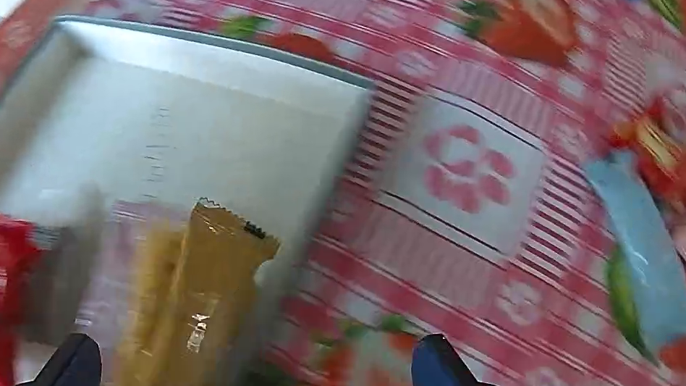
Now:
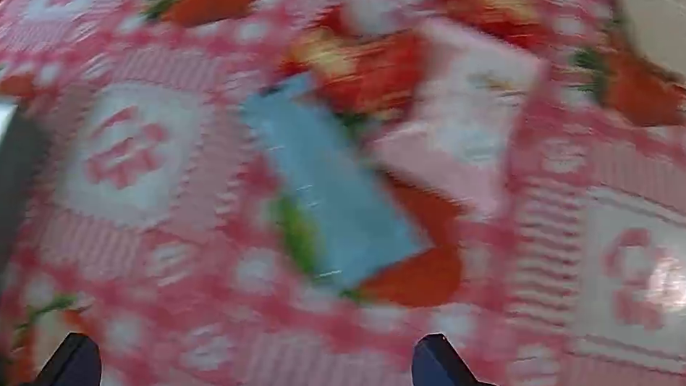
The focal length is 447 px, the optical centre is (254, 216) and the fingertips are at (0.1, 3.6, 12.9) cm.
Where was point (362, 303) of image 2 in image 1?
[654, 363]
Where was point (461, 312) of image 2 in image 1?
out of view
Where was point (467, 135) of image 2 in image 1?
out of view
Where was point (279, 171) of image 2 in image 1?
[608, 237]
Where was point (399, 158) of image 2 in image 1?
out of view
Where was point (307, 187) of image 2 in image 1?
[638, 258]
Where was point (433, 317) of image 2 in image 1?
out of view
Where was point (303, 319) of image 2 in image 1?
[618, 372]
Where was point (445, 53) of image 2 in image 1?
out of view
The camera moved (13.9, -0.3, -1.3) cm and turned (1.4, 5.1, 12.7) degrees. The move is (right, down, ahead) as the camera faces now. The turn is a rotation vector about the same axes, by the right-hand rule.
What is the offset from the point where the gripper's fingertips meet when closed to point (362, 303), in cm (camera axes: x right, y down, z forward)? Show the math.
Match in image 1: (654, 363)
Lens distortion: too large to triangulate
Depth ≈ 16.2 cm
Right of the camera = (x − centre x) × depth ÷ focal length = (362 − 254) × 16.2 ÷ 447 = 3.9 cm
Down from the camera = (y − centre y) × depth ÷ focal length = (303 − 216) × 16.2 ÷ 447 = 3.2 cm
Offset = (right, down, depth) − fingertips = (3.9, 3.2, 16.2) − (0.1, 3.6, 12.9) = (3.8, -0.4, 3.3) cm
Would the fingertips close on that exact spot? no
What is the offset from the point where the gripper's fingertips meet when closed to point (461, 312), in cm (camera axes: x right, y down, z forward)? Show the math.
Match in image 1: out of view, so can't triangulate
Depth ≈ 15.2 cm
Right of the camera ≈ 7.7 cm
Down from the camera ≈ 3.6 cm
Offset = (right, down, depth) − fingertips = (7.7, 3.6, 15.2) − (0.1, 3.6, 12.9) = (7.6, 0.0, 2.3) cm
Would the fingertips close on that exact spot? no
